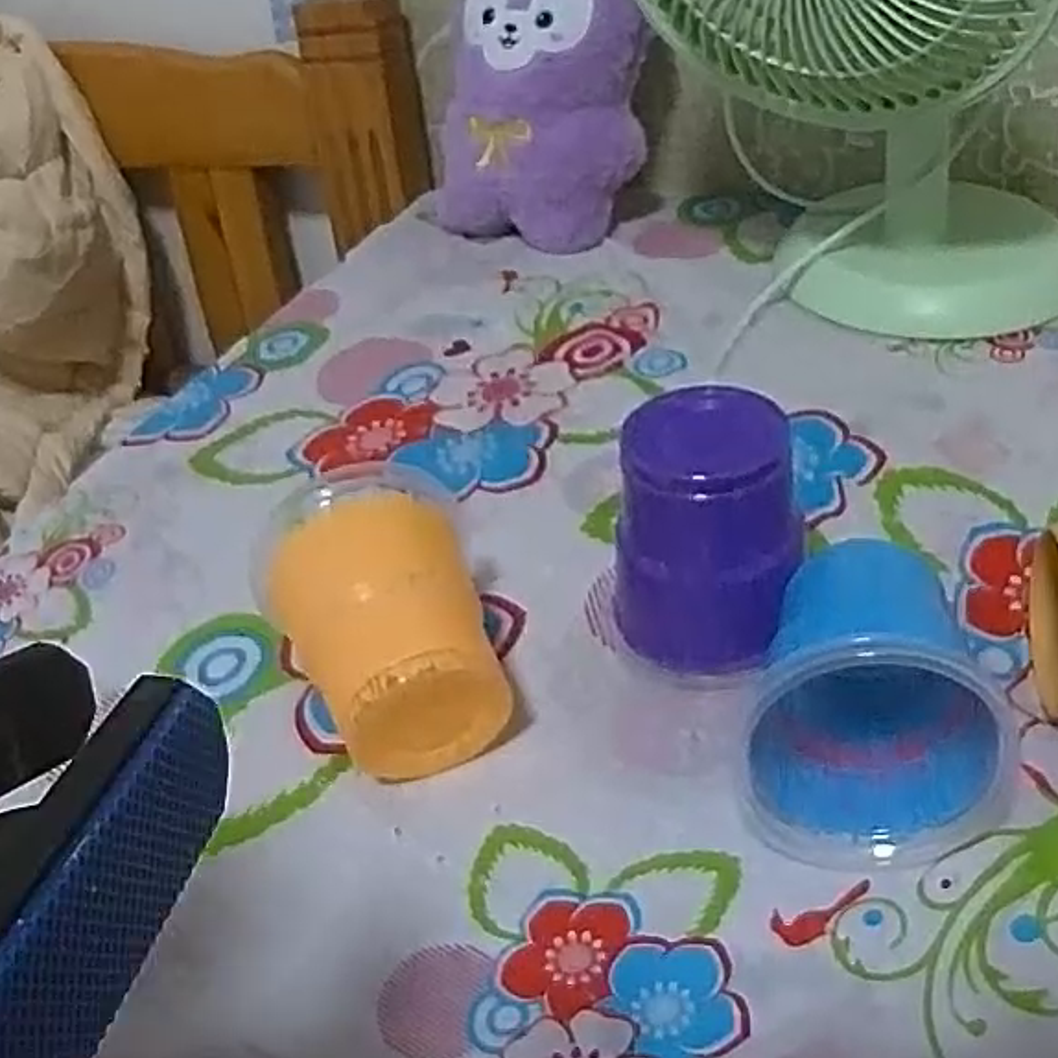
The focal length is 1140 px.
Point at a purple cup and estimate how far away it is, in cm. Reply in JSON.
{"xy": [703, 524], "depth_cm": 33.5}
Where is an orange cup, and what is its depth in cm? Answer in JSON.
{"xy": [391, 631], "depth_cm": 31.6}
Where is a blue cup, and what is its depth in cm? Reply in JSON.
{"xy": [869, 699], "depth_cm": 33.9}
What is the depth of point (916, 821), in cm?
30.2
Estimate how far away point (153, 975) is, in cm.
26.3
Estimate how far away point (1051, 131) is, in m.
0.66
